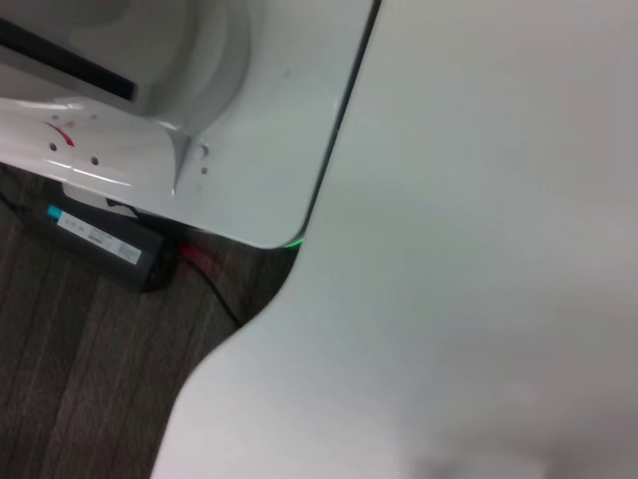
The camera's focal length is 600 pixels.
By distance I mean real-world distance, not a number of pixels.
(1) how far away is the spot at pixel (x=34, y=242) from the spot at pixel (x=389, y=245)
Use a full sentence.
Solution: The spot at pixel (x=34, y=242) lies at a distance from the spot at pixel (x=389, y=245) of about 0.951m.
(2) Check whether the distance from the camera to the spot at pixel (x=311, y=18) exceeds 0.3m. Return a boolean.
Solution: True
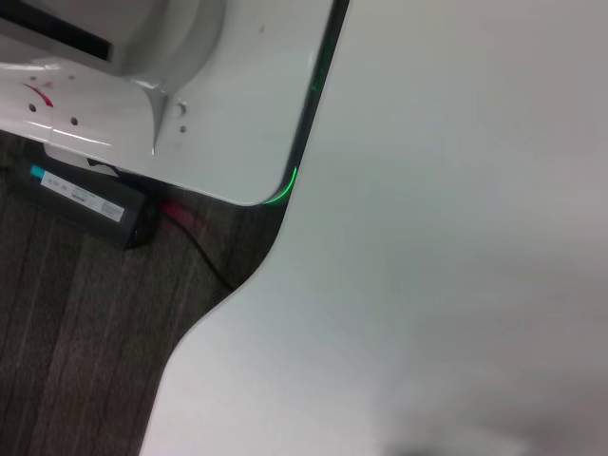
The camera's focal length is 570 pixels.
(3) how far away is the spot at pixel (x=523, y=335) from the spot at pixel (x=572, y=82)
Use a full sentence.
Solution: The spot at pixel (x=523, y=335) lies at a distance from the spot at pixel (x=572, y=82) of about 0.078m.
(4) Check whether the distance from the camera to the spot at pixel (x=375, y=176) exceeds 0.08m. Return a boolean.
Solution: True
